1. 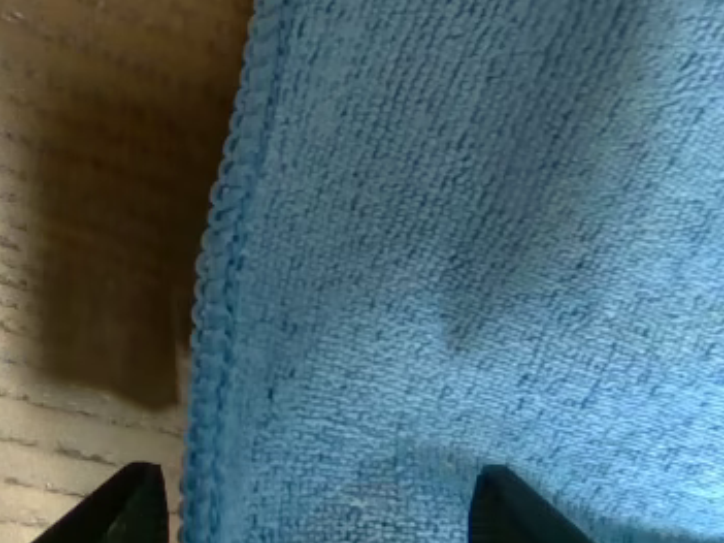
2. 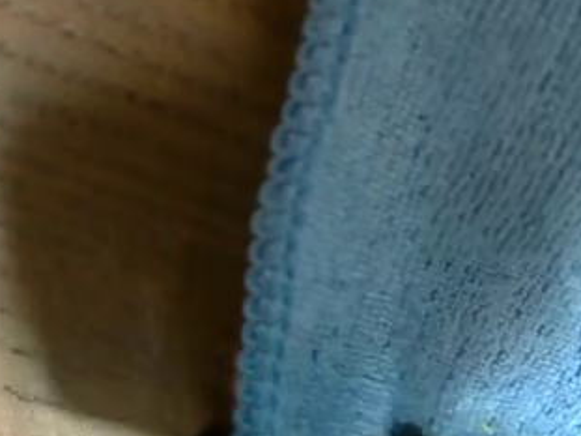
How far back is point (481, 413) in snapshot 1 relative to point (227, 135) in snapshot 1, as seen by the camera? 2.6 centimetres
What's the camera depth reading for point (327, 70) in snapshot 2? 7.4 centimetres
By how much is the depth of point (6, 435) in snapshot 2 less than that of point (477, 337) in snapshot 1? 2.7 centimetres
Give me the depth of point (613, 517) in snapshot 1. 14.6 centimetres
